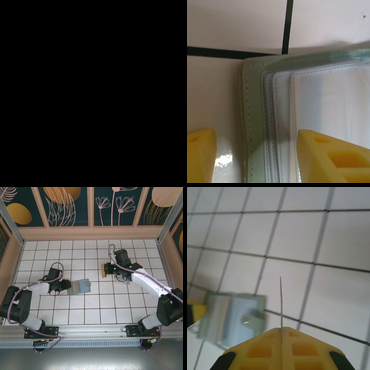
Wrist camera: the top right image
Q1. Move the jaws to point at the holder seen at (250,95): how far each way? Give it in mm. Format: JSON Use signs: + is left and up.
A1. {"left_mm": 3, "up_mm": 18}

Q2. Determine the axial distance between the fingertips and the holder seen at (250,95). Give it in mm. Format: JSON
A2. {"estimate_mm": 8}

